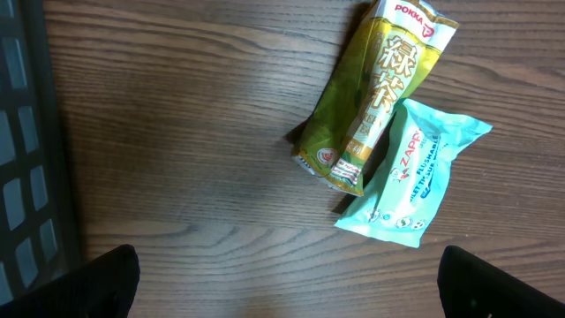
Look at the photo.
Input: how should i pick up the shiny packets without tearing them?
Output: gently, with a light grip
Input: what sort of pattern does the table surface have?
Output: streaky wood grain
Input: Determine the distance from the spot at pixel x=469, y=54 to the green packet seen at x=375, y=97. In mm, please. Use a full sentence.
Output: Taking depth into account, the spot at pixel x=469, y=54 and the green packet seen at x=375, y=97 are 122 millimetres apart.
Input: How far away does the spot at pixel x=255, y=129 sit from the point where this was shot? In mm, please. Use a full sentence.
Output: The spot at pixel x=255, y=129 sits 231 millimetres from the camera.
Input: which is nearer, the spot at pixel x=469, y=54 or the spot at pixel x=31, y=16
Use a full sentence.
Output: Looking at the spot at pixel x=469, y=54 and the spot at pixel x=31, y=16, the camera sits closer to the spot at pixel x=31, y=16.
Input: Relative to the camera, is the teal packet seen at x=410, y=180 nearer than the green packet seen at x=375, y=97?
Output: Nope
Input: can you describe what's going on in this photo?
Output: two shiny snack-style packets are lying next to each other on a brown wooden surface. the edge of a dark basket or crate with holes in it shows on the left, and black gripper tips poke in at the bottom corners.
